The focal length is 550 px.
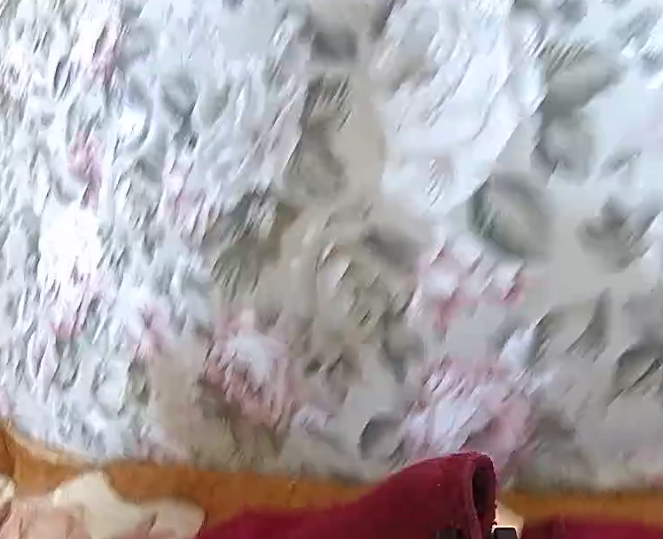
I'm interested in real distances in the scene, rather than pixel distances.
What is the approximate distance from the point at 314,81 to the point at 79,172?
26.3 centimetres

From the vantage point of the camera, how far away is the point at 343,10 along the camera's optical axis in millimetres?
337

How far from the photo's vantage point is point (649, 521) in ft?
0.776

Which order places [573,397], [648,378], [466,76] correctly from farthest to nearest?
[466,76] → [573,397] → [648,378]

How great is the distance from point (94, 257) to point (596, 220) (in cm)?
41.7

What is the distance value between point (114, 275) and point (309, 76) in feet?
0.780

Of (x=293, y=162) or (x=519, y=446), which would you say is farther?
(x=293, y=162)

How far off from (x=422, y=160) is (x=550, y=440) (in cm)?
17.9

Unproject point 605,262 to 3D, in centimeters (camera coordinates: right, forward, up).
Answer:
(14.0, 25.9, 0.8)

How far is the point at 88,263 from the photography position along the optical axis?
0.483 meters

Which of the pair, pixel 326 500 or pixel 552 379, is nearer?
pixel 552 379

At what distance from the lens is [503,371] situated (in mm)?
287

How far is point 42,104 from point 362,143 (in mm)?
375

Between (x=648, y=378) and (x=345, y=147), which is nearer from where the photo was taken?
(x=648, y=378)

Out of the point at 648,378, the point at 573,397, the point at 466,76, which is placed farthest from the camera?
the point at 466,76

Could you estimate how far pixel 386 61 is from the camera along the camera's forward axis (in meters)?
0.328

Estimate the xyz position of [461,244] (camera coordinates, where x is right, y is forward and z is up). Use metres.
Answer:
(0.071, 0.300, 0.015)

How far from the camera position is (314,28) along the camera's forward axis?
0.349m

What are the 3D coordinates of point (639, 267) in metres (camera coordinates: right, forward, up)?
(0.155, 0.250, 0.007)

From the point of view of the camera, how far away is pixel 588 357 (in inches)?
10.34

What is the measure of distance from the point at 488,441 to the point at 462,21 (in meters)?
0.254

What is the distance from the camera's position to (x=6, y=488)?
546 mm

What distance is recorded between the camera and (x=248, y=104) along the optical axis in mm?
381
